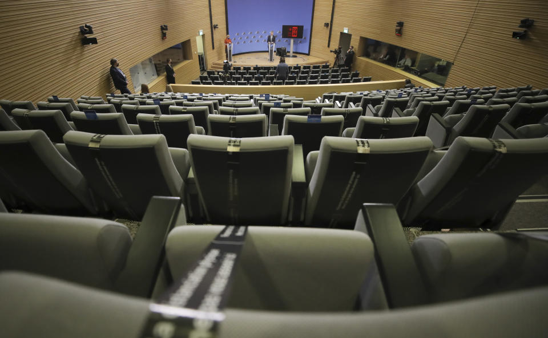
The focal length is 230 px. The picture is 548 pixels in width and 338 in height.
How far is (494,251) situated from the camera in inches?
24.6

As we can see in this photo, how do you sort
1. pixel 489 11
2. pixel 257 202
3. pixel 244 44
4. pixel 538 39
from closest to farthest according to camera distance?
1. pixel 257 202
2. pixel 538 39
3. pixel 489 11
4. pixel 244 44

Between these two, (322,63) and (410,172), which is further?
(322,63)

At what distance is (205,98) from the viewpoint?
5.25 metres

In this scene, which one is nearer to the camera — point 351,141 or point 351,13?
point 351,141

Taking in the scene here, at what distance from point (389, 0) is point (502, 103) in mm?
10089

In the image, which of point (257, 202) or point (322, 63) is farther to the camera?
point (322, 63)

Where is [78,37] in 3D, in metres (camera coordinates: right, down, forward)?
(-4.88, -3.29, 5.82)

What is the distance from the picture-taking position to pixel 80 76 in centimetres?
595

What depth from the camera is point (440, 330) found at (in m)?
0.32

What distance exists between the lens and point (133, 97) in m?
5.47

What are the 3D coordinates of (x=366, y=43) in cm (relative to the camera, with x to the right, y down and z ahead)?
(525, -719, 1330)

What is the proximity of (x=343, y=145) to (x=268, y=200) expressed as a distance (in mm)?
544

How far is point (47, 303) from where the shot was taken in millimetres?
346

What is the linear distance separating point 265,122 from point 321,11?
17.2 metres

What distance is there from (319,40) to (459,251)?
1843cm

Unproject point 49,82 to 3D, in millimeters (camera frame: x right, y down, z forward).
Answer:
(-4993, -1921, 5199)

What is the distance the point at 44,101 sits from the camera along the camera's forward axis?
513 cm

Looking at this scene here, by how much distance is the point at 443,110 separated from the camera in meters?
3.87

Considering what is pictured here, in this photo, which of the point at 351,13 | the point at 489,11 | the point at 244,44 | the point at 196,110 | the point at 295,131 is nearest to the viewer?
the point at 295,131

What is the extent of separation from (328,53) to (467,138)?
16.7m

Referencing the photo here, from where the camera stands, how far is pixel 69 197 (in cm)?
151

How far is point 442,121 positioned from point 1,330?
3931mm
